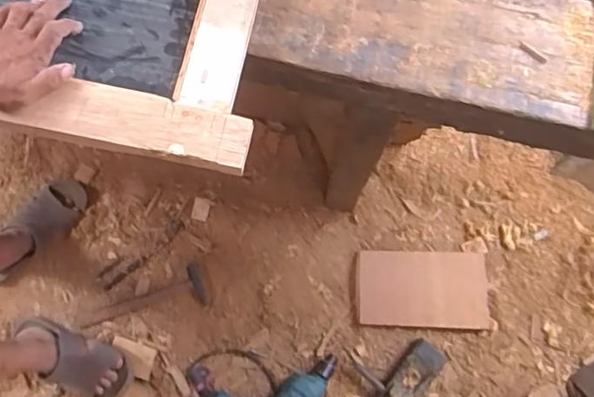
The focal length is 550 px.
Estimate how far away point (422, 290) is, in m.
1.15
